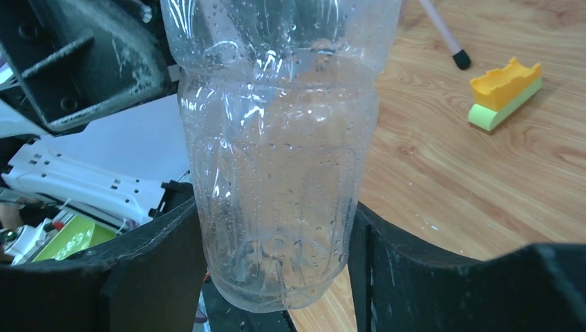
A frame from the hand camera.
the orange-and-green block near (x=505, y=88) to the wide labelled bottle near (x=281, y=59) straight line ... 35.3 cm
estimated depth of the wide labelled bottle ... 8.4 cm
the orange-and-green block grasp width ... 5.7 cm
